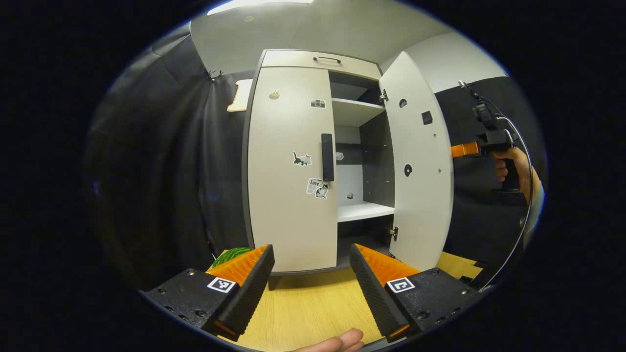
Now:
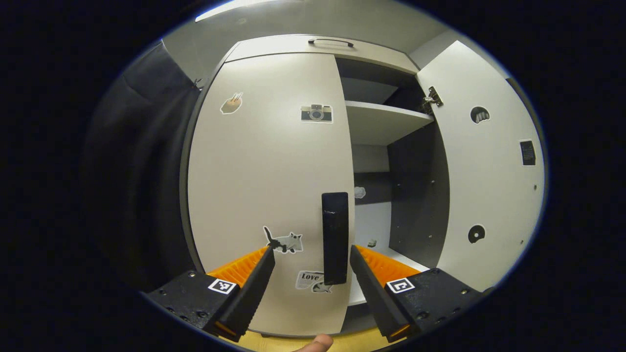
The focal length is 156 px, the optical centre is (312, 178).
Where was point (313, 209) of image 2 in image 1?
[316, 146]
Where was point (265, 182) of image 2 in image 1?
[294, 133]
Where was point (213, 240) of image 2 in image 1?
[260, 164]
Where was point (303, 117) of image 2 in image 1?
[311, 106]
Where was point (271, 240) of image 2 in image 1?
[295, 160]
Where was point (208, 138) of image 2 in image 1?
[260, 111]
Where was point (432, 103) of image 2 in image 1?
[384, 99]
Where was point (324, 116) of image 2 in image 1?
[321, 106]
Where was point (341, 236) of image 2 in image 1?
[329, 153]
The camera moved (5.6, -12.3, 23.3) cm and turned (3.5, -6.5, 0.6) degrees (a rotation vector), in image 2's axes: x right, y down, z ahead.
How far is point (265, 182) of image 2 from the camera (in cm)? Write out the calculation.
Match in image 1: (294, 133)
Lens distortion: too large to triangulate
Estimated depth ≈ 19.8 cm
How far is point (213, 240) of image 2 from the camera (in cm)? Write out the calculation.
Match in image 1: (260, 164)
Lens distortion: too large to triangulate
Estimated depth ≈ 18.5 cm
